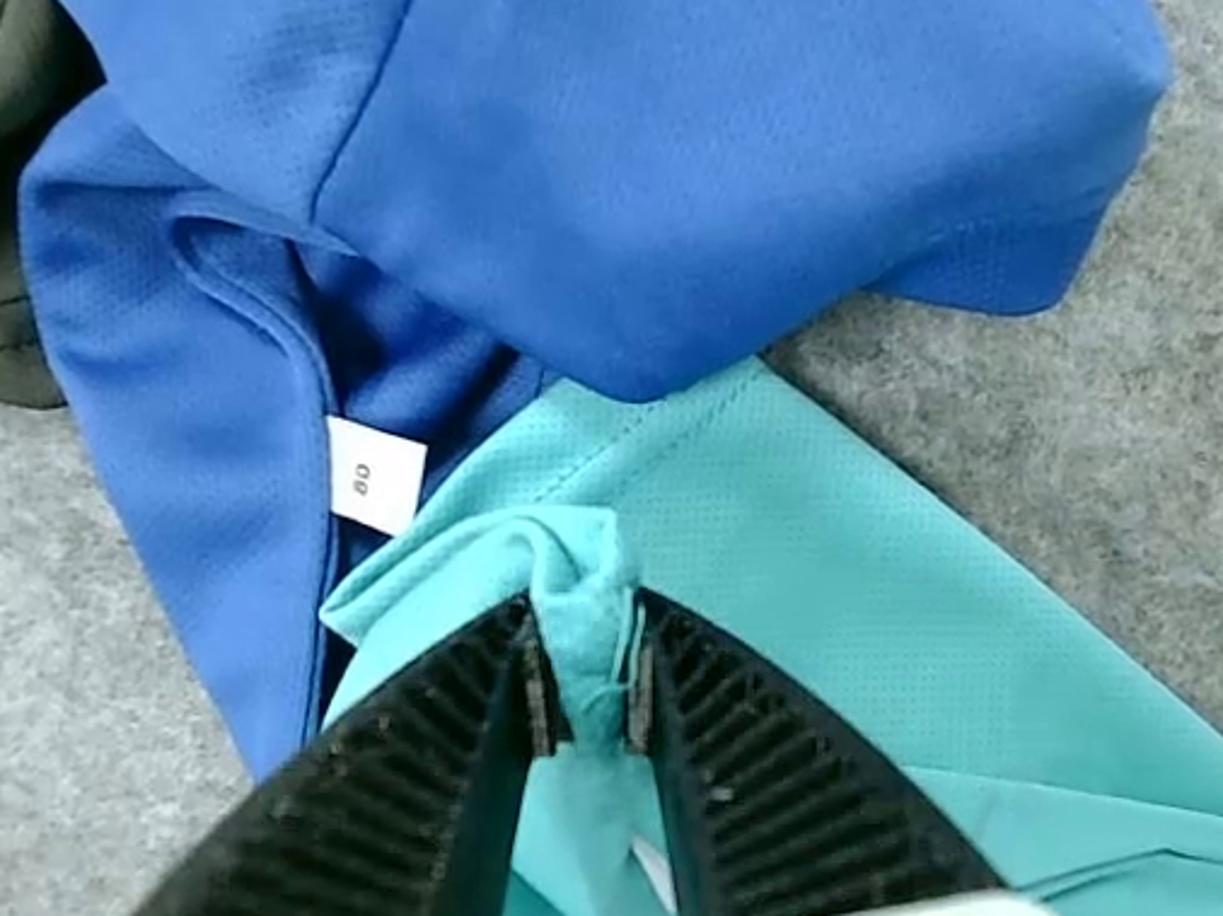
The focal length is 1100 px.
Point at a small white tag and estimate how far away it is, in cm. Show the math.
Location: (373, 465)
Opposite edges: (354, 521), (381, 431)
Size in pixels = sqrt((381 - 354)**2 + (521 - 431)**2) = 94 px
Actual size ~ 1.3 cm
Depth = focal length * actual size / size in pixels = 1100 * 1.3 / 94 = 15.2 cm
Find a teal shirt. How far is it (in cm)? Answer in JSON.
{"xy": [728, 496], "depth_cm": 16.1}
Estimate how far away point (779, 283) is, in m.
0.134
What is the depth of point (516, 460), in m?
0.156
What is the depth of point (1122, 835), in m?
0.159
